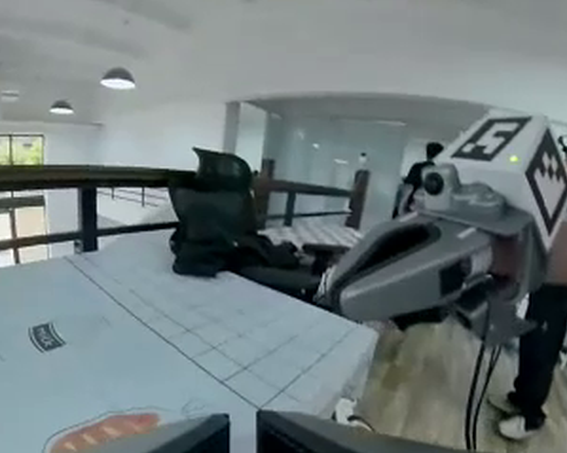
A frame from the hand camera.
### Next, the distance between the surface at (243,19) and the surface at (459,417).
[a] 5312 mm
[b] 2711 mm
[a]

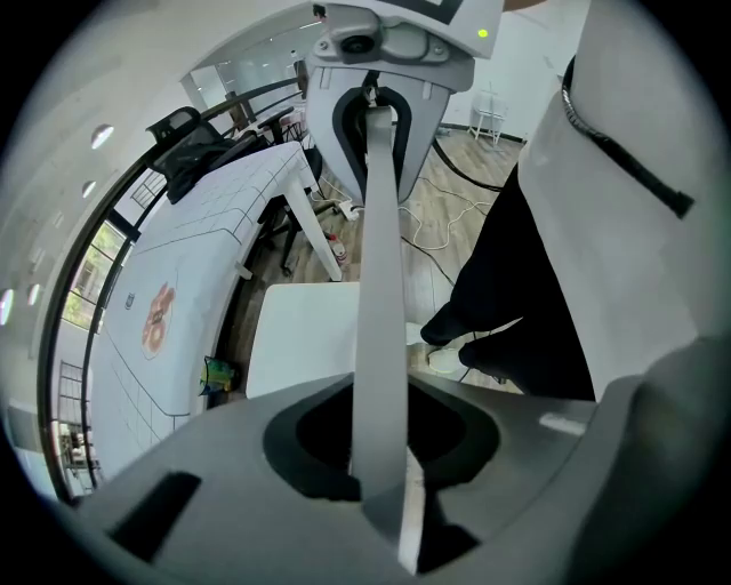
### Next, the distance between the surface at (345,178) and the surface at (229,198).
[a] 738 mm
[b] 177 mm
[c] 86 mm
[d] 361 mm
[d]

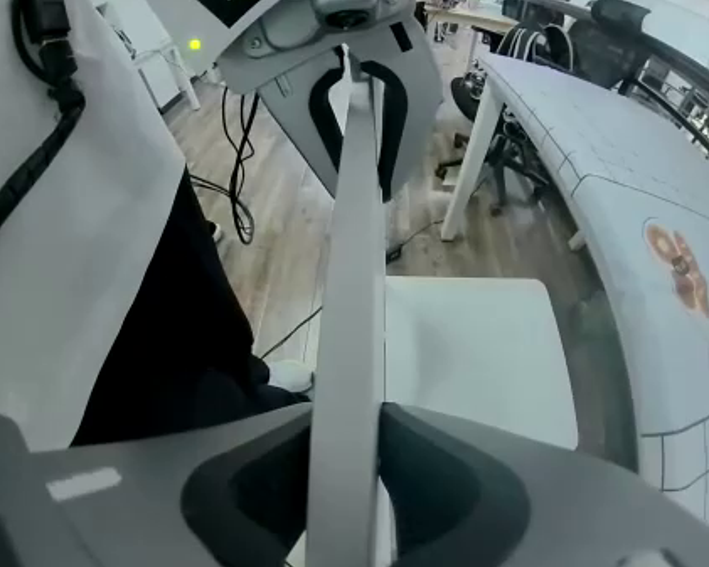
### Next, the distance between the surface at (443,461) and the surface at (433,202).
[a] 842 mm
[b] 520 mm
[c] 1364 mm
[c]

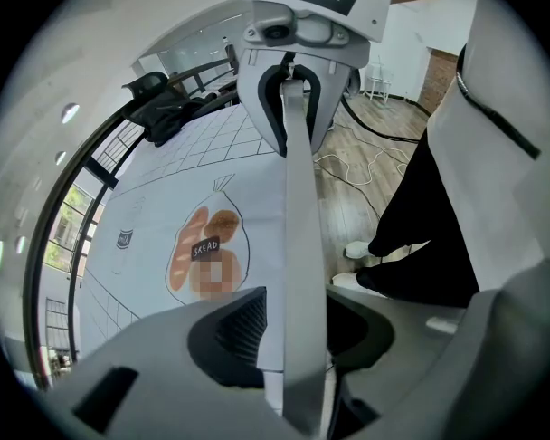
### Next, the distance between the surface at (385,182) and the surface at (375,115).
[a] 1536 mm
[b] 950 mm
[a]

